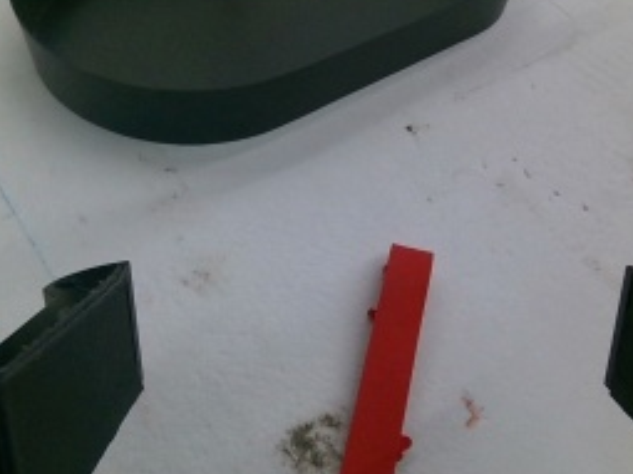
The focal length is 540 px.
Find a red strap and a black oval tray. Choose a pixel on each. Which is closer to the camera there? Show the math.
Red strap: at (376, 445), depth ≈ 17.0 cm
Black oval tray: at (189, 53), depth ≈ 27.1 cm
Compare the depths: 17.0 < 27.1
Closer to the camera: red strap
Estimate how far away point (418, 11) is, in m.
0.319
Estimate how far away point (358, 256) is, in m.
0.218
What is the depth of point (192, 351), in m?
0.187
